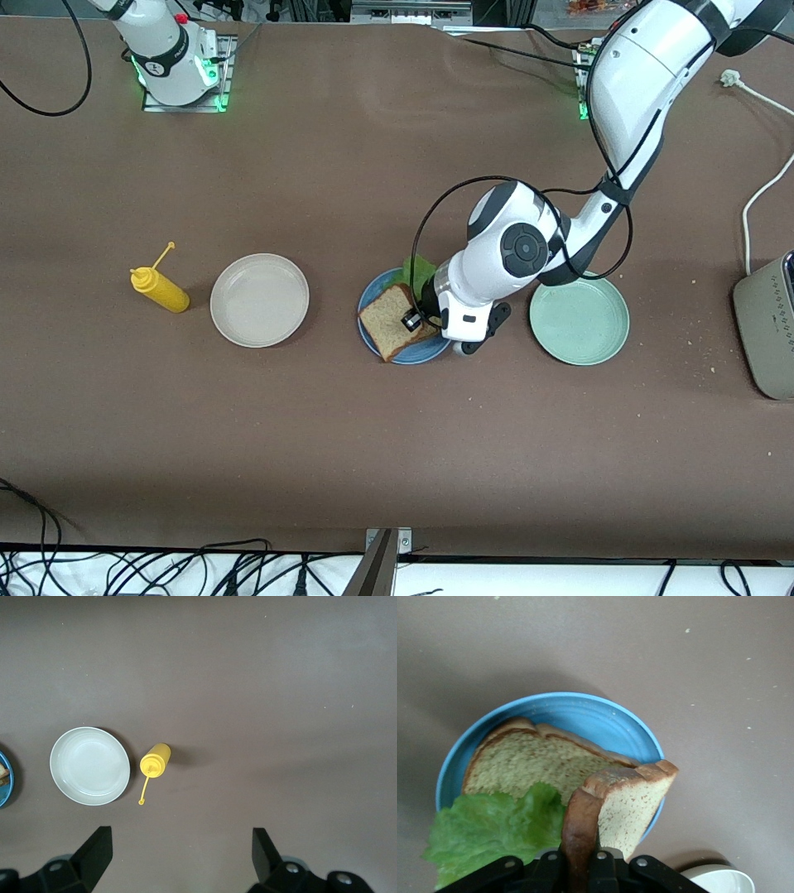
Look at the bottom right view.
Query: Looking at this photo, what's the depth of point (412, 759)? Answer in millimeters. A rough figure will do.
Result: Approx. 194 mm.
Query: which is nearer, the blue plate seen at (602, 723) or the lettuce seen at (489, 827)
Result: The lettuce.
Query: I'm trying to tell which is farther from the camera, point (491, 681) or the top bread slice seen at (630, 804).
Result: Point (491, 681).
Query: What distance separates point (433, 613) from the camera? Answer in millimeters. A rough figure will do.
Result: Approx. 160 mm.
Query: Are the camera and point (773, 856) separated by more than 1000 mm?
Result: Nope.
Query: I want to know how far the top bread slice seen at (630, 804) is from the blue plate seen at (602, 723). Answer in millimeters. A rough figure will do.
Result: Approx. 83 mm.
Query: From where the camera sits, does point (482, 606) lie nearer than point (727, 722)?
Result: Yep.
